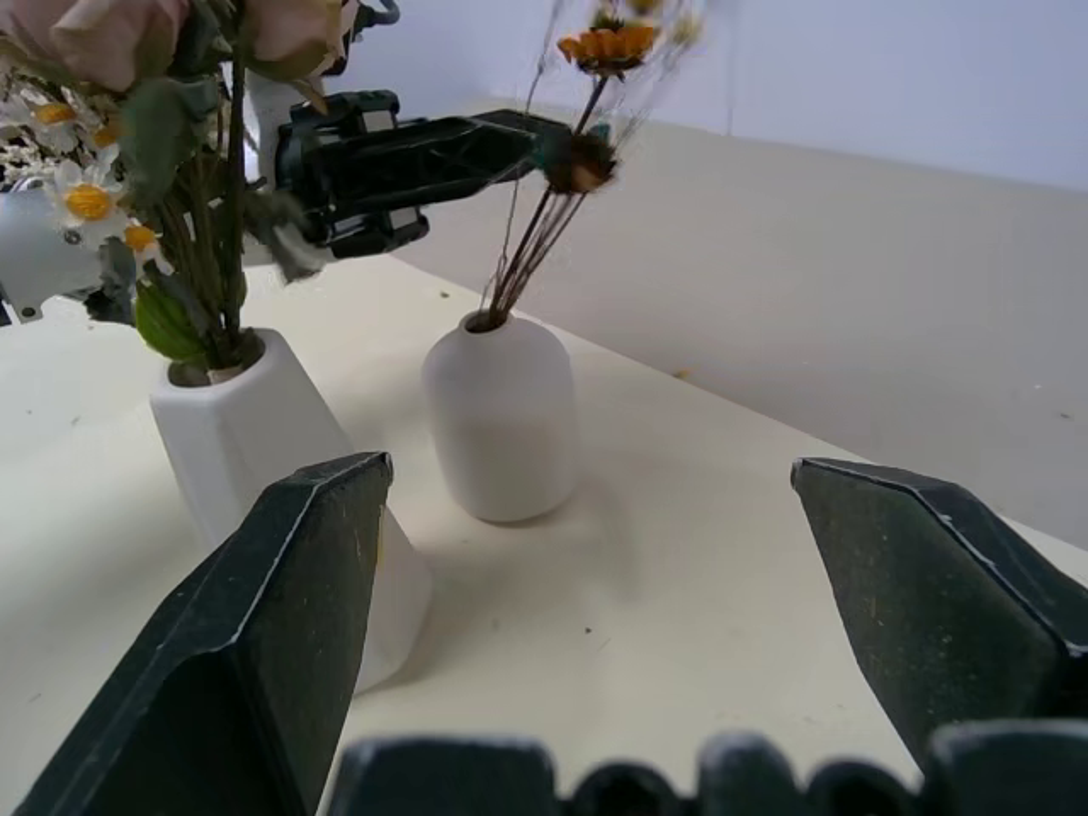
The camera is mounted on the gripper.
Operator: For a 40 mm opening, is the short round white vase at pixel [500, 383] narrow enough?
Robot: No.
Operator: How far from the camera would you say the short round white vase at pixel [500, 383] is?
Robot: 288 mm.
